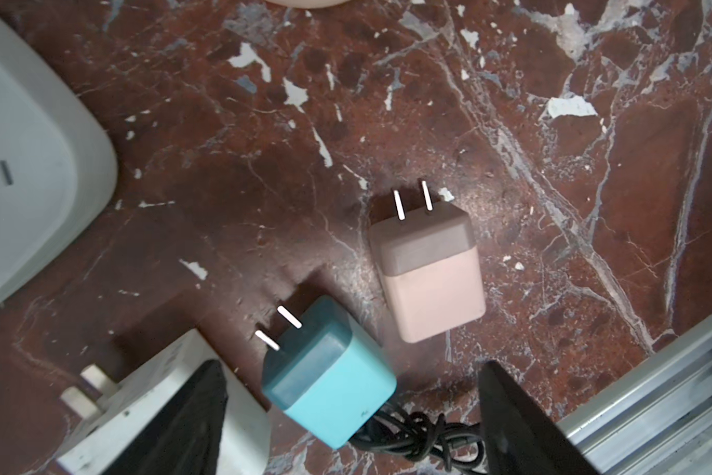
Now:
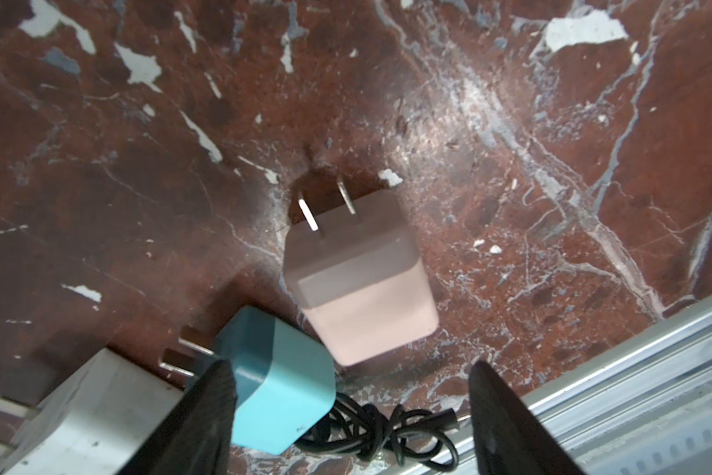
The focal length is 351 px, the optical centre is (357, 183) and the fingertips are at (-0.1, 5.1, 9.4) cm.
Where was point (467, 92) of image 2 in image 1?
[500, 138]
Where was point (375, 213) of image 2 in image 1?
[441, 209]
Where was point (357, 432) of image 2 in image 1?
[409, 433]
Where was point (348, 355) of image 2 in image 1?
[414, 331]
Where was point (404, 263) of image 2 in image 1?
[465, 246]
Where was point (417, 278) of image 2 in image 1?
[473, 261]
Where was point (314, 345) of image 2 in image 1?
[373, 342]
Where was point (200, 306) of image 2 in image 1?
[283, 295]
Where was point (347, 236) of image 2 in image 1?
[424, 222]
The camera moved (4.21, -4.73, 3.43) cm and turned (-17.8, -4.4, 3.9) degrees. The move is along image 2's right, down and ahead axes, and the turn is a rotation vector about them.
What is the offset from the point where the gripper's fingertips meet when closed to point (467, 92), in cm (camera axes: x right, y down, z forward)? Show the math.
Match in image 1: (500, 138)
Lens distortion: small
With the camera's turn undone = (500, 138) rotated by (17.8, 4.4, -3.9) degrees = (541, 2)
Shift in y = 2 - 92 = -90 px
Pixels from centre = 2 - 183 = -181 px
Depth = (focal length * move down - pixels from centre * move ahead) / shift = (351 * (-4.73) - (-181) * 3.43) / (-90) = (-1660.23 - (-620.83)) / (-90) = -1039.4 / (-90) = 11.5 cm
Right of the camera: about 3.7 cm
Down from the camera: about -2.8 cm
From the fingertips = (right, down, depth) - fingertips = (3.7, -2.8, 11.5) - (-0.1, 5.1, 9.4) = (3.8, -7.9, 2.1) cm
Between the fingers? no
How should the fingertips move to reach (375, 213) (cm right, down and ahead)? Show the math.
Match in image 1: (441, 209)
Lens distortion: small
With the camera's turn undone = (441, 209) rotated by (17.8, 4.4, -3.9) degrees = (471, 91)
Shift in y = 91 - 213 = -122 px
Pixels from centre = 91 - 183 = -92 px
Depth = (focal length * move down - pixels from centre * move ahead) / shift = (351 * (-4.73) - (-92) * 3.43) / (-122) = (-1660.23 - (-315.56)) / (-122) = -1344.67 / (-122) = 11.0 cm
Right of the camera = (x - centre x) * depth / focal length = (375 - 357) * 11.0 / 351 = 0.6 cm
Down from the camera = (y - centre y) * depth / focal length = (213 - 183) * 11.0 / 351 = 0.9 cm
From the fingertips = (right, down, depth) - fingertips = (0.6, 0.9, 11.0) - (-0.1, 5.1, 9.4) = (0.7, -4.2, 1.6) cm
Between the fingers? no
